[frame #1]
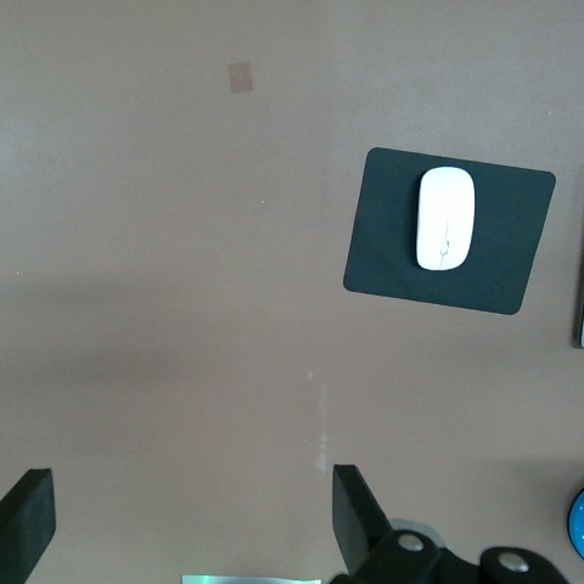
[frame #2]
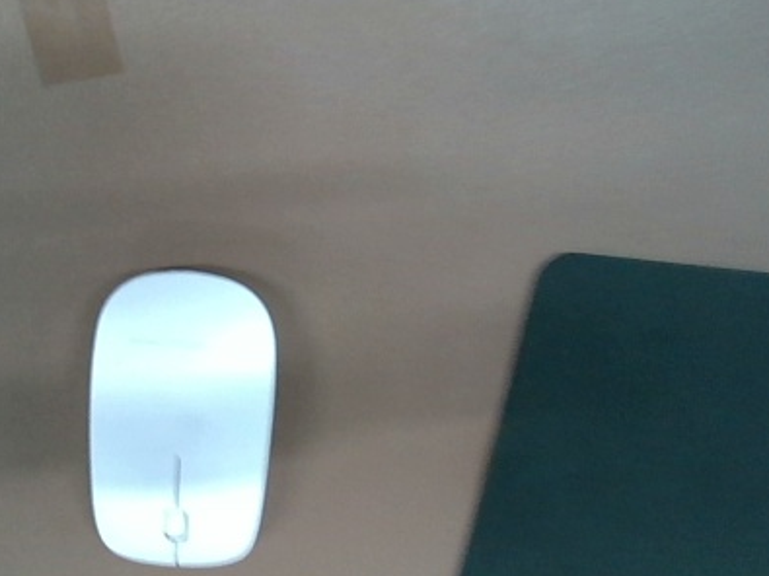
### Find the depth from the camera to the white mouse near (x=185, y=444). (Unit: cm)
25.1 centimeters

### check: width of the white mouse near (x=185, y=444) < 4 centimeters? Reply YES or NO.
NO

